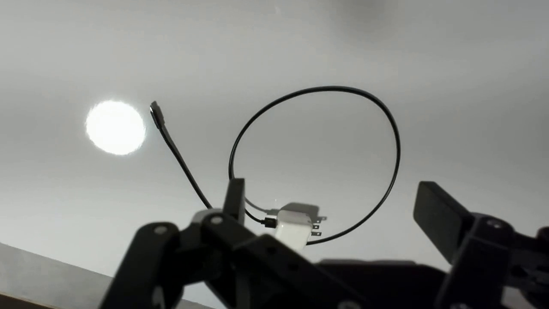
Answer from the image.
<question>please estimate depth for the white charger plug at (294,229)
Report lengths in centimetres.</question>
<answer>40.4 cm</answer>
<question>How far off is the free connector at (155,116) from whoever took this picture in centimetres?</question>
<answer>33.3 cm</answer>
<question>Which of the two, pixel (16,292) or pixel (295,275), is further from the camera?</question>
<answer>pixel (16,292)</answer>
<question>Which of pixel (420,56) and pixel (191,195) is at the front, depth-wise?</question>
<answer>pixel (420,56)</answer>
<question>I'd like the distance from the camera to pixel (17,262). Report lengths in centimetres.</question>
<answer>41.8 cm</answer>
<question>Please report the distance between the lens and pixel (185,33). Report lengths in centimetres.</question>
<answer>29.9 cm</answer>
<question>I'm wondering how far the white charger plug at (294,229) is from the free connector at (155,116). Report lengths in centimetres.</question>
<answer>21.5 cm</answer>
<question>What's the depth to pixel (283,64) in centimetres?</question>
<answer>32.2 cm</answer>
